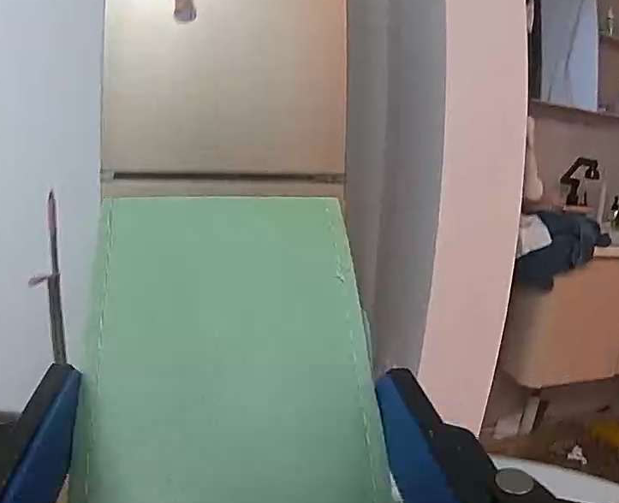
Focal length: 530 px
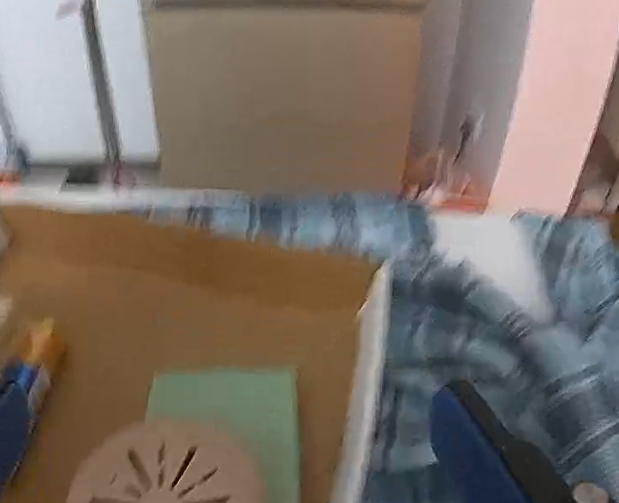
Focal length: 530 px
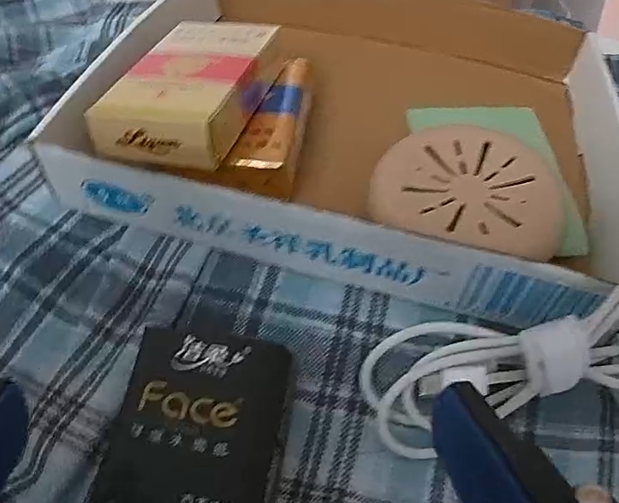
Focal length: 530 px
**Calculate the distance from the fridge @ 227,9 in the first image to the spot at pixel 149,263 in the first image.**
It comes to 40.4 inches.

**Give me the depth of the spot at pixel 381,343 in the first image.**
65.5 inches, roughly.

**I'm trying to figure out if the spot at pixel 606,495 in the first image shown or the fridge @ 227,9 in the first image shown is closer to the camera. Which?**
the spot at pixel 606,495 in the first image shown

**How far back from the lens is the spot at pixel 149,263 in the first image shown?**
The depth is 5.1 inches.

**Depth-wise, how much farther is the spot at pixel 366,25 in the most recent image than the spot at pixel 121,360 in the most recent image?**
Roughly 5.1 inches farther from the camera.

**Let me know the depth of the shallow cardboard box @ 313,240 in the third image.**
Its depth is about 7.1 inches.

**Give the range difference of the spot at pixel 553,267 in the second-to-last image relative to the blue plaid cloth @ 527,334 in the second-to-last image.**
3.8 inches.

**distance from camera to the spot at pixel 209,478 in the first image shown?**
Looks like 3.9 inches.

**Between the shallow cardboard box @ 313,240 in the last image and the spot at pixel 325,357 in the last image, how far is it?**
I'd say 1.6 inches.

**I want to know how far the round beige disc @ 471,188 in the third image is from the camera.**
Approximately 7.9 inches.

